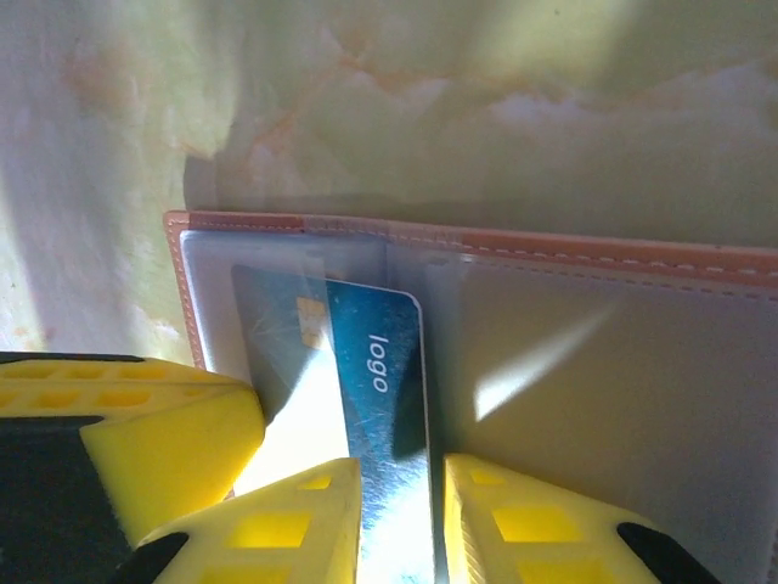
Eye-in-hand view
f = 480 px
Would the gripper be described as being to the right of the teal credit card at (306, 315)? yes
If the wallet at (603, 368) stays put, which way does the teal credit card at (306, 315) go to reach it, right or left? right
